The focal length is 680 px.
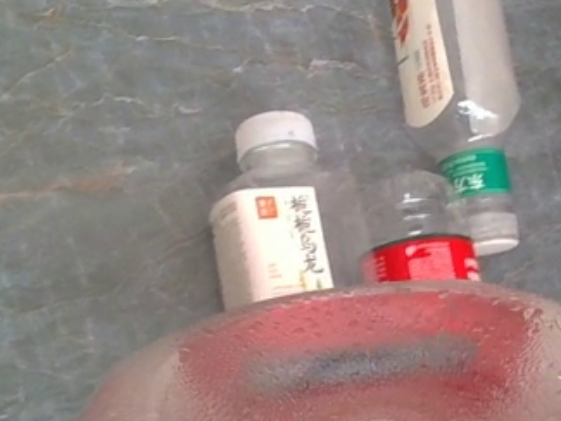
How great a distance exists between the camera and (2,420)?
281mm

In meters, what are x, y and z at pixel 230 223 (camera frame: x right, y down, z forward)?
(-0.022, 0.006, 0.318)

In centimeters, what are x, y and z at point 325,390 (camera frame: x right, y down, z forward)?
(0.5, 2.0, 7.2)

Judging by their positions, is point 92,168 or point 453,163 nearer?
point 92,168

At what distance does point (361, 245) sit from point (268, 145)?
0.066 metres

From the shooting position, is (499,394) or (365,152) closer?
(499,394)

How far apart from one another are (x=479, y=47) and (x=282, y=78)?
0.117 meters

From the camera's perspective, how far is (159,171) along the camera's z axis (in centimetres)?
35.1

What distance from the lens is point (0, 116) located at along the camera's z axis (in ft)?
1.075

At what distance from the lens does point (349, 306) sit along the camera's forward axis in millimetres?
83

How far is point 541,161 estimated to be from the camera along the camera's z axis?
0.485 meters

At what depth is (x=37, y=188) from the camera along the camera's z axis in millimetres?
322

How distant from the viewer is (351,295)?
85 mm

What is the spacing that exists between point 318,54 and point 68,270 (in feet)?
0.659

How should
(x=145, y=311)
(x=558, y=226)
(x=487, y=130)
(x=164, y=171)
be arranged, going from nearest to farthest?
(x=145, y=311), (x=164, y=171), (x=487, y=130), (x=558, y=226)

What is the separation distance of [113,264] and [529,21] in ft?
1.274

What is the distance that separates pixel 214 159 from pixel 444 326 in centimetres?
29.7

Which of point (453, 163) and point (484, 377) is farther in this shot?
point (453, 163)

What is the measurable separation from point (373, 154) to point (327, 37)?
3.10 inches

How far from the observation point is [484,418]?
0.063 m

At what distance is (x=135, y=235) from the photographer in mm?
333

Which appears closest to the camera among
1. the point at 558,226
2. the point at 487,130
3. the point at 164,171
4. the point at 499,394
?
the point at 499,394

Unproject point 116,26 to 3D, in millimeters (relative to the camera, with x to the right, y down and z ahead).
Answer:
(-82, -92, 370)
